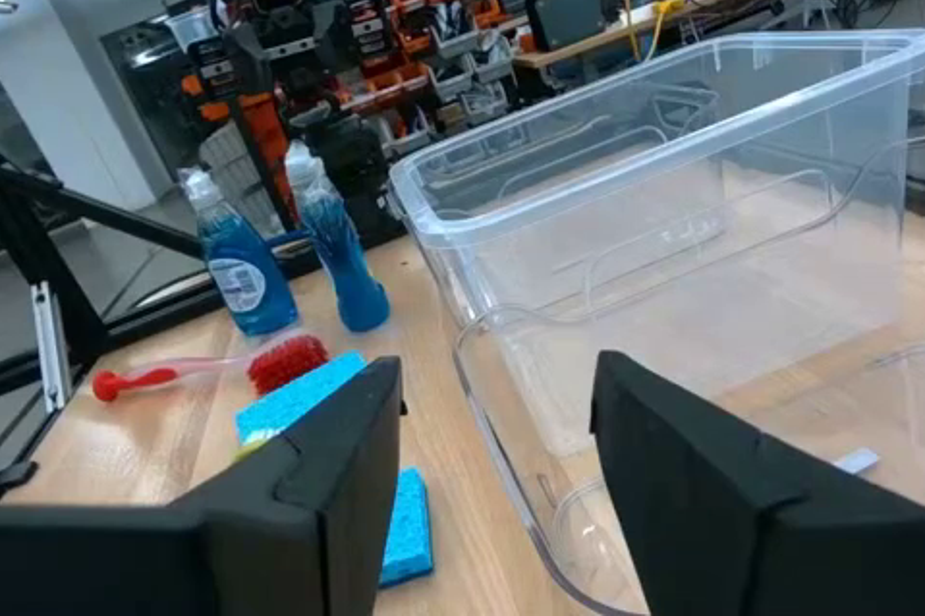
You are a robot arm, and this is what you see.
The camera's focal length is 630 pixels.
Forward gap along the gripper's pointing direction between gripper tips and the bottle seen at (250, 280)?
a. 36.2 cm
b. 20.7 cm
a
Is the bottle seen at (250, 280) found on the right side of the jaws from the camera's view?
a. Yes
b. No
b
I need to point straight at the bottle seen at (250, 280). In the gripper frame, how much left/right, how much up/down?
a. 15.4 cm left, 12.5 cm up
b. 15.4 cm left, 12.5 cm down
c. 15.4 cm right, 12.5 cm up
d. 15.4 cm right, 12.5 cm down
b
